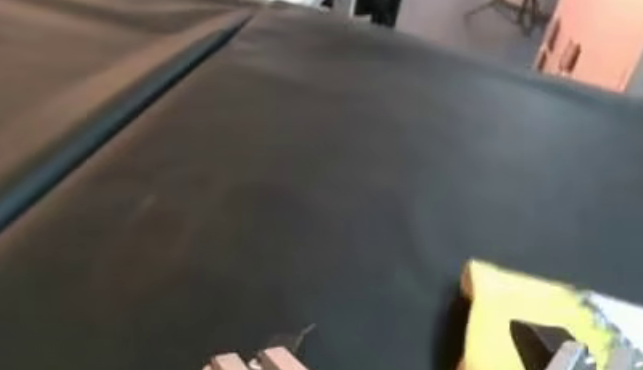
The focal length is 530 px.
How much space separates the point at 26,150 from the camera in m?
0.354

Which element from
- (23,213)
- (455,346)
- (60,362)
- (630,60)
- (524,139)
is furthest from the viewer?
(630,60)

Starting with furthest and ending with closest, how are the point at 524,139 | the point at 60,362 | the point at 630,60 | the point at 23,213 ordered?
the point at 630,60
the point at 524,139
the point at 23,213
the point at 60,362

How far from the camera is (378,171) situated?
389mm

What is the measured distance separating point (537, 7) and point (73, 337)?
365.1cm

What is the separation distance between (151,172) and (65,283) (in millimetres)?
97

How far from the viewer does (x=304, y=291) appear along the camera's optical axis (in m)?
0.289

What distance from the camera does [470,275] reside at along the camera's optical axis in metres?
0.295

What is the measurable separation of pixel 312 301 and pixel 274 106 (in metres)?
0.201

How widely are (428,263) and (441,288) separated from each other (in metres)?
0.021

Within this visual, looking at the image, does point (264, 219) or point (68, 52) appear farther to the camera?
point (68, 52)

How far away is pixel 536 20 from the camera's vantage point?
10.858 ft

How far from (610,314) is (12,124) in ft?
1.288

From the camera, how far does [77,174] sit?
1.119ft

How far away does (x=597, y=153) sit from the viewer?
456 millimetres

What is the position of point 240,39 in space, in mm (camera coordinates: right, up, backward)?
(-75, 139, -529)

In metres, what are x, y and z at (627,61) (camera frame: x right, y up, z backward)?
(0.718, 0.291, -1.162)

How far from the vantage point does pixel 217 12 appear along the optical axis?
579 mm

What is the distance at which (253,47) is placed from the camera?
0.521 meters

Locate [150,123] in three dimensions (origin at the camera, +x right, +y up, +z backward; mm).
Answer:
(-119, 43, -396)

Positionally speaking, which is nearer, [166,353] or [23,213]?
[166,353]

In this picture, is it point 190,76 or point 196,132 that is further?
point 190,76

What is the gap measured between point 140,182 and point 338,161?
0.436ft
